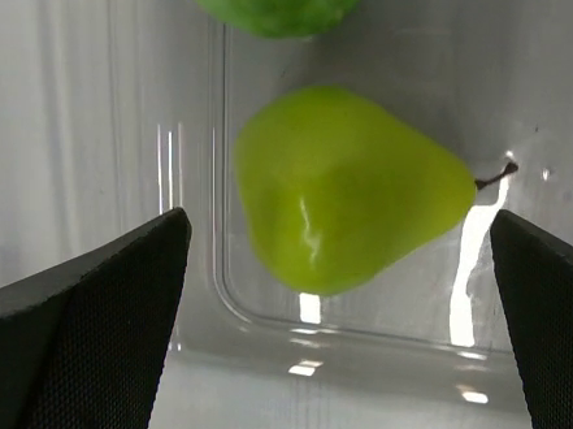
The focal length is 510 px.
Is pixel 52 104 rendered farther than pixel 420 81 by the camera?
Yes

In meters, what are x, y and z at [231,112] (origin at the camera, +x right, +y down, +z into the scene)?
(-0.026, -0.051, 0.241)

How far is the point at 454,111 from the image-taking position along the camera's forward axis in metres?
0.213

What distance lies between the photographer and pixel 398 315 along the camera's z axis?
250 mm

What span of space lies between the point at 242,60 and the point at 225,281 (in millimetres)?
112

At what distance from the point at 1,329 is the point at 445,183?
6.03 inches

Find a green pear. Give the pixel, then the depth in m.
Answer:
(339, 190), 0.166 m

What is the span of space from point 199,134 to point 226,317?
0.321 feet

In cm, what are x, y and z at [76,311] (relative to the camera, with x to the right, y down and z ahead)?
(-3.5, 1.6, 9.0)

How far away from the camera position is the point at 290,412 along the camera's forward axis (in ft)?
0.956

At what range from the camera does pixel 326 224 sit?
16.7cm

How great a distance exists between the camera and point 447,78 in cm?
21.0

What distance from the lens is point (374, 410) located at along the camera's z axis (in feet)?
0.913

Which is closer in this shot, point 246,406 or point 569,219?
point 569,219

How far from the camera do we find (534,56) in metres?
0.200

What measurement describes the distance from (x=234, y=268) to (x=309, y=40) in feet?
0.391

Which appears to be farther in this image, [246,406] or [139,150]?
[246,406]

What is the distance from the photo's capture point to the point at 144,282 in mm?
116
